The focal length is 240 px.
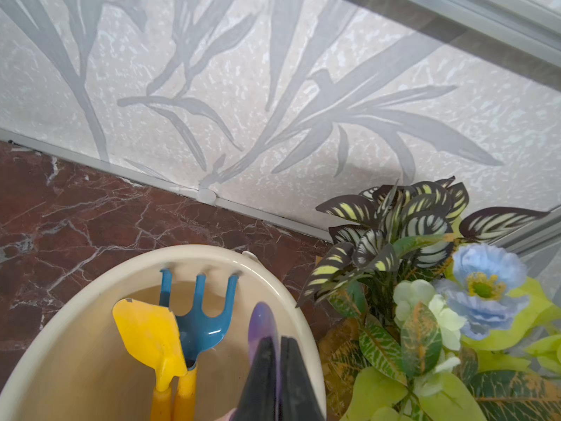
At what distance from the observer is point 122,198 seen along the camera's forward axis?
1.411 feet

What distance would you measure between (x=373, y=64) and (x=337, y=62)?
4.5cm

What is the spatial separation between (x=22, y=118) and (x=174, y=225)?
346mm

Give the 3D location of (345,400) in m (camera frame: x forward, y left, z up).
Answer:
(0.210, -0.058, -0.158)

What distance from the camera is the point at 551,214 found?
0.41 meters

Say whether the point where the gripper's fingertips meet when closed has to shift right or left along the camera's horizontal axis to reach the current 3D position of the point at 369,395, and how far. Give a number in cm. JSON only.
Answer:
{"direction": "right", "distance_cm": 7.1}

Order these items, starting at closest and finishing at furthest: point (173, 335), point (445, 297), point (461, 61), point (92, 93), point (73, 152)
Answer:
point (445, 297) < point (173, 335) < point (461, 61) < point (92, 93) < point (73, 152)

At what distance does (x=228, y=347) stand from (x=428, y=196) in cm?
31.5

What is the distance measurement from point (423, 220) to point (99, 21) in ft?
1.49

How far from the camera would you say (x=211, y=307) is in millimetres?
252

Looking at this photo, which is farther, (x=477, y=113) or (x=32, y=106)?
(x=32, y=106)

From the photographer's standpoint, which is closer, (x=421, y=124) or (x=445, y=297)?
(x=445, y=297)

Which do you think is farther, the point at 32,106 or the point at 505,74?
the point at 32,106

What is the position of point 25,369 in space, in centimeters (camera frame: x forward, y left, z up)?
(15.0, 16.6, -9.7)

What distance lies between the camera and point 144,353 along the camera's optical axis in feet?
0.77

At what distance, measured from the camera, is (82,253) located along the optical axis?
0.36m

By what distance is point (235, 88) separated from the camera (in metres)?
0.34

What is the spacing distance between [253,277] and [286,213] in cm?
30.1

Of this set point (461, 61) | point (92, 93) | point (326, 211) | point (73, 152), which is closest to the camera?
point (326, 211)

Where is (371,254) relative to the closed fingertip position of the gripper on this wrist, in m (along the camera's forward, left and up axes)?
(0.108, -0.079, 0.016)

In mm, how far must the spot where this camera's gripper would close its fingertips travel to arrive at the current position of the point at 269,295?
138

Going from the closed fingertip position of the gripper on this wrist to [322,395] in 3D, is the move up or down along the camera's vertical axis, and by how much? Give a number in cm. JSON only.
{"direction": "down", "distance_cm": 8.7}

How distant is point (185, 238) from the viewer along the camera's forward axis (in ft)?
1.39

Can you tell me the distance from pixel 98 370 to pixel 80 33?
0.39 m

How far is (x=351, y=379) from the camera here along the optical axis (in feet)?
0.68

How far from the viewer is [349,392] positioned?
0.21 meters

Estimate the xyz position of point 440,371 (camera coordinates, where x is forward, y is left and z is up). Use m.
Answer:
(0.172, -0.115, -0.108)
